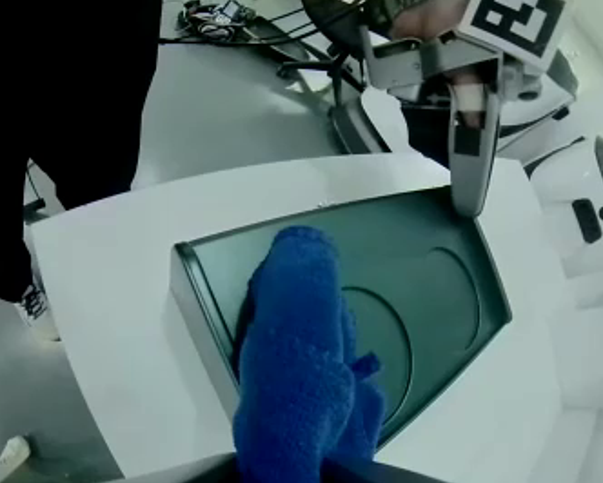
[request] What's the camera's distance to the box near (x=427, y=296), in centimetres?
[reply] 18.2 centimetres.
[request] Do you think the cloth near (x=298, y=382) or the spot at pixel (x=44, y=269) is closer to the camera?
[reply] The cloth near (x=298, y=382).
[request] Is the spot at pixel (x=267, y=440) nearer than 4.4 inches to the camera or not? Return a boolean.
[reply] True
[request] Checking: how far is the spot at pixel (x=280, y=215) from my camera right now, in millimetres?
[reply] 240 millimetres.
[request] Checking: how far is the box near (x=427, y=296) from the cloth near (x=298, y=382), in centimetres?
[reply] 13.7 centimetres.
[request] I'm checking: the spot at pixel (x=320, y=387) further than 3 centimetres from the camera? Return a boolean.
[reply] True
